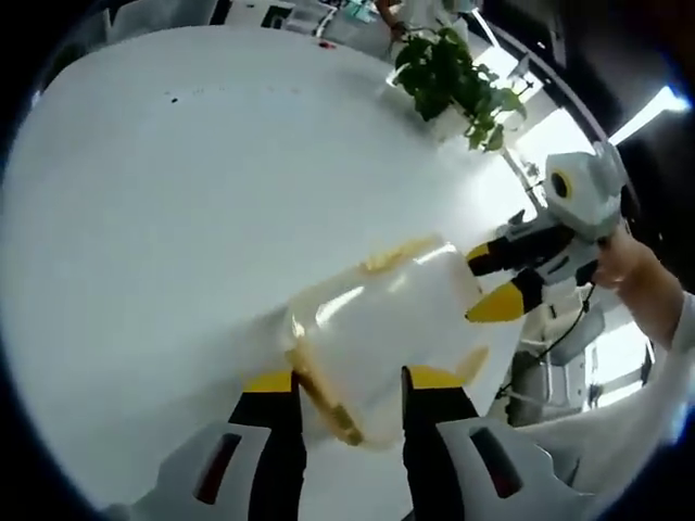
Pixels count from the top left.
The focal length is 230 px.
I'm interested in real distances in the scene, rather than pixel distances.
point (x=239, y=215) to point (x=214, y=87) straight line = 0.256 meters
camera depth of point (x=214, y=87) = 0.228 meters
distance camera to point (x=471, y=218) = 0.437 meters
point (x=237, y=135) distance from lens = 0.218 meters
dist point (x=471, y=218) to point (x=279, y=83) = 0.465 meters
point (x=500, y=289) to point (x=237, y=135) dist = 0.312 meters
